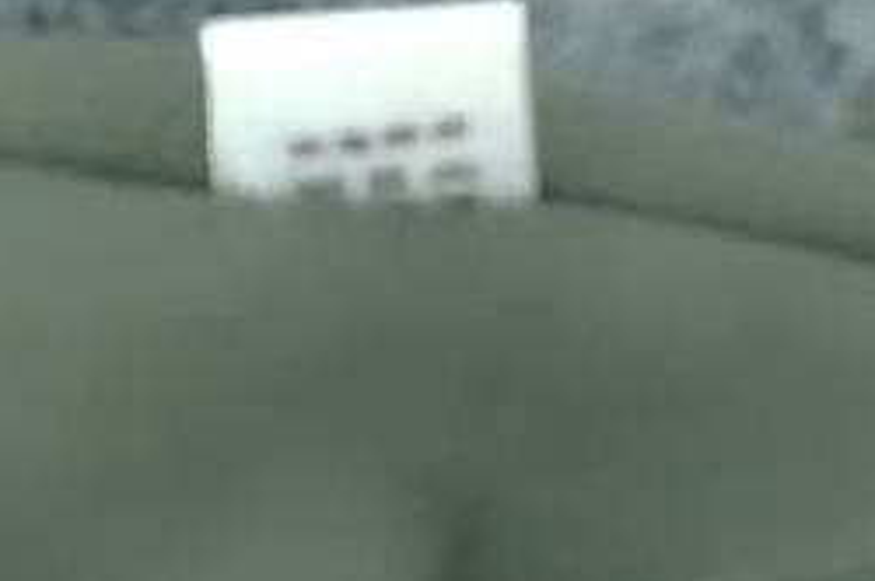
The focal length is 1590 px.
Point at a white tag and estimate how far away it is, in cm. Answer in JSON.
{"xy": [372, 103], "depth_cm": 8.9}
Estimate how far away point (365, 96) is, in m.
0.089
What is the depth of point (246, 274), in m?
0.094
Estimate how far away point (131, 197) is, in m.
0.094
